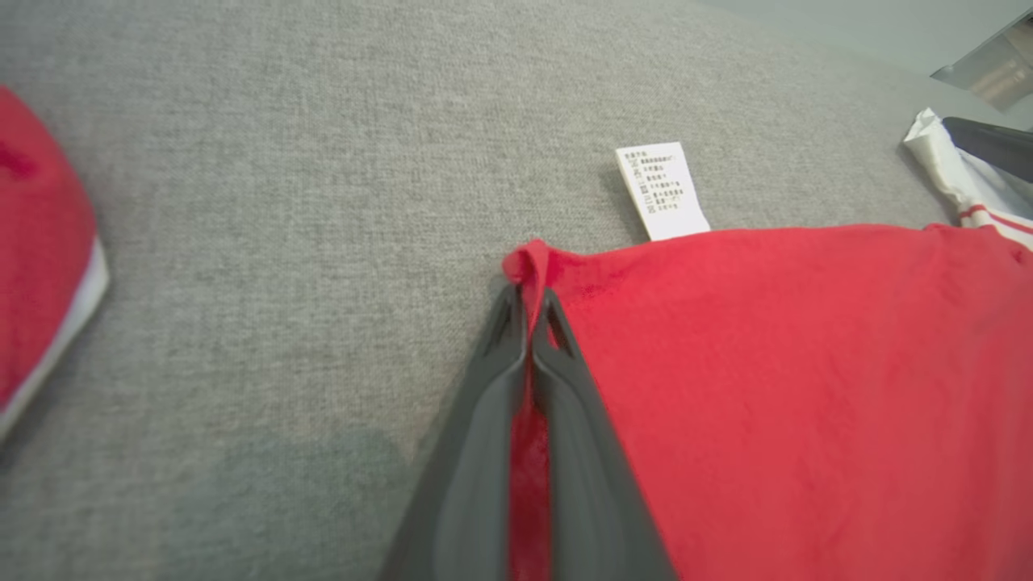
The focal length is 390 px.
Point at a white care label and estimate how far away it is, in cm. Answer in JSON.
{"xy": [662, 190], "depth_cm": 12.3}
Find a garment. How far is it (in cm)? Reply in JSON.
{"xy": [791, 388], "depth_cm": 11.3}
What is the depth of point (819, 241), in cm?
14.3
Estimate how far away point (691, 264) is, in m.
0.121
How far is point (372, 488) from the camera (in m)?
0.074
